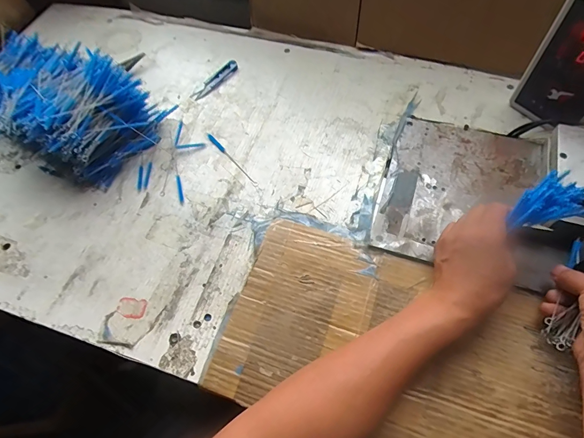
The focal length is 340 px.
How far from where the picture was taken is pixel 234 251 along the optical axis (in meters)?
0.463

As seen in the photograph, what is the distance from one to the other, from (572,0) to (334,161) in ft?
1.122

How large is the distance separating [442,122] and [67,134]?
21.12 inches

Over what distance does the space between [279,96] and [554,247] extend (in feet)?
1.516

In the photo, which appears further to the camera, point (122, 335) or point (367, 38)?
point (367, 38)

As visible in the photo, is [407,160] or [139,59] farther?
[139,59]

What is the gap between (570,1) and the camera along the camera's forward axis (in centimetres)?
39.0

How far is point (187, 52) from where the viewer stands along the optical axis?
0.675 meters

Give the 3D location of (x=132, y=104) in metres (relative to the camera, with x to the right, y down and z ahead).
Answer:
(-0.237, -0.171, 0.527)

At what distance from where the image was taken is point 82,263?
47.6cm

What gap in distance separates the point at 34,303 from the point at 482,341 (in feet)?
1.790

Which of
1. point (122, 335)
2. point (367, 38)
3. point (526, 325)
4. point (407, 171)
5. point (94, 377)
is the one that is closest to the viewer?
point (526, 325)

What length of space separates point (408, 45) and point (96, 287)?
0.637m

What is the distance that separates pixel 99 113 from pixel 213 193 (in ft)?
0.623

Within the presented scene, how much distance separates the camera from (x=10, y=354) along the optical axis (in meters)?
1.064

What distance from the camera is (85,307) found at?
44.7 centimetres

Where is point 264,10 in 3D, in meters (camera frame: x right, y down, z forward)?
(-0.053, -0.412, 0.685)

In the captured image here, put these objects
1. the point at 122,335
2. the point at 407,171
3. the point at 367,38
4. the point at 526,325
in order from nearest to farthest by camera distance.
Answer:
the point at 526,325 → the point at 122,335 → the point at 407,171 → the point at 367,38

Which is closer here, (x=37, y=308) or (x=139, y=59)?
(x=37, y=308)

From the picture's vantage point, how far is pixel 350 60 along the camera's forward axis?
2.058 ft

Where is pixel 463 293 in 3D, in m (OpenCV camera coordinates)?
(0.174, 0.076, 0.339)

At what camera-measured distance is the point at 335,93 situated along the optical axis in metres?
0.588

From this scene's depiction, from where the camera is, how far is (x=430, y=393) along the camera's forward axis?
0.355 m
